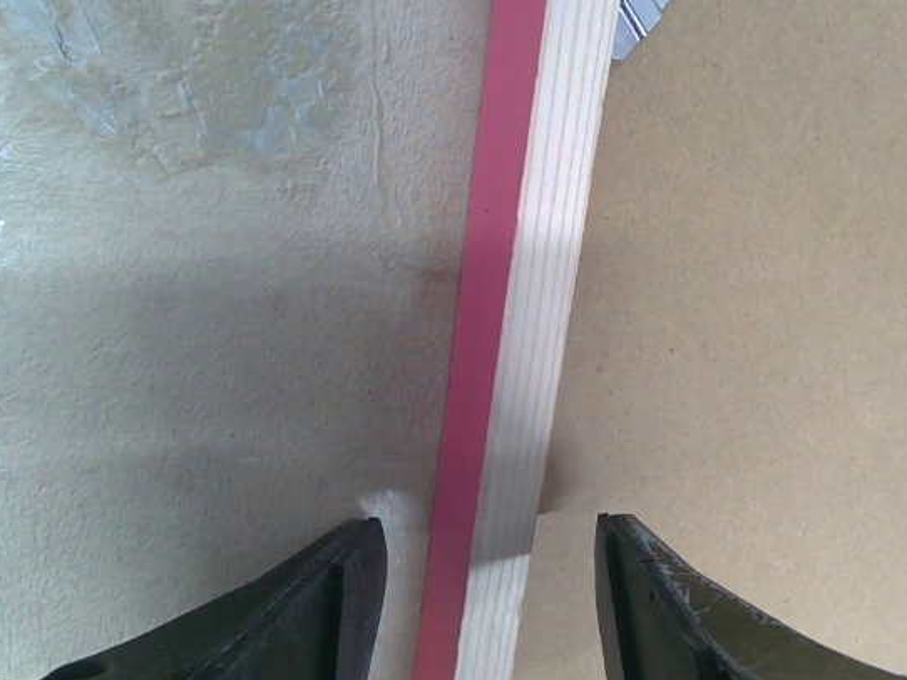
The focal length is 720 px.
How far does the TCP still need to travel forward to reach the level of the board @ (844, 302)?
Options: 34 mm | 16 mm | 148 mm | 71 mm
71 mm
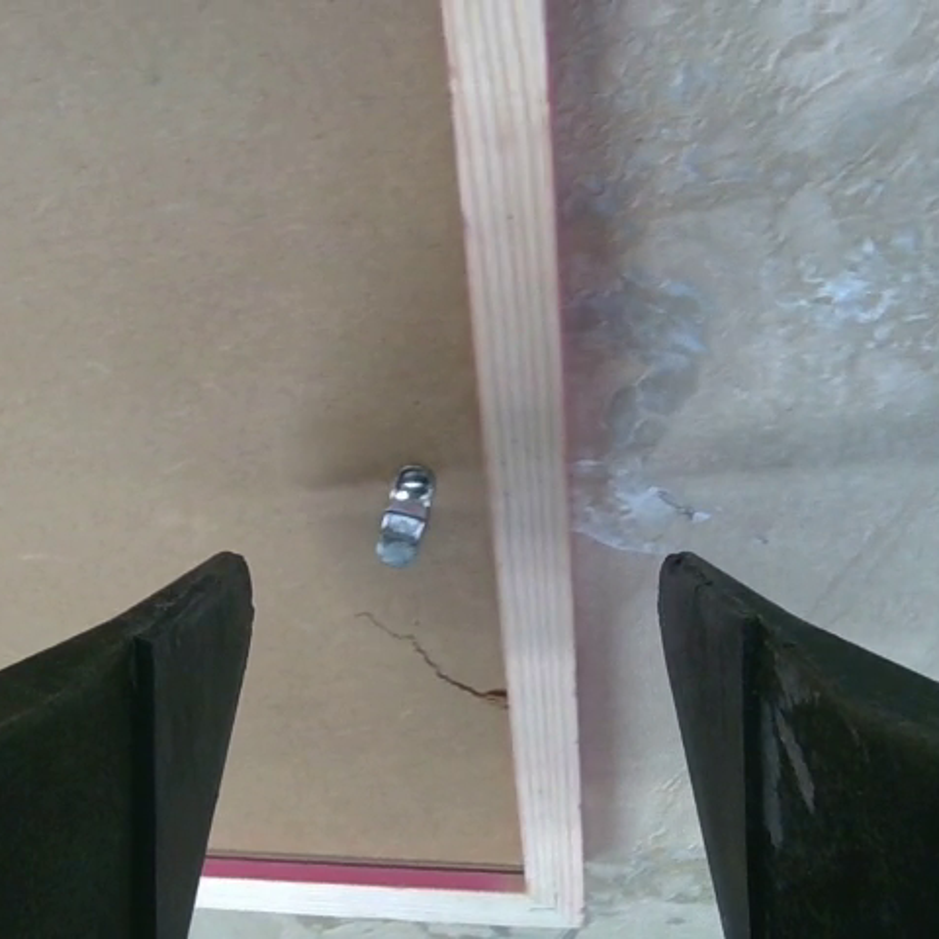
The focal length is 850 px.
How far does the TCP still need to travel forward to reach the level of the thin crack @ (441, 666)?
5 mm.
